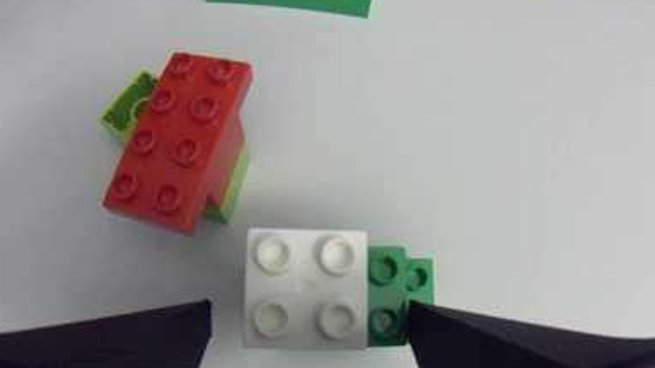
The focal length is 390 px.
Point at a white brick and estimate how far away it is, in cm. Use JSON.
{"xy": [309, 285], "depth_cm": 9.9}
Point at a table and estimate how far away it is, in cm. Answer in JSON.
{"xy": [602, 128], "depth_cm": 18.8}
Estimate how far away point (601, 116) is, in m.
0.191
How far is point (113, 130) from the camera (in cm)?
14.7
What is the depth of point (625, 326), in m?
0.152
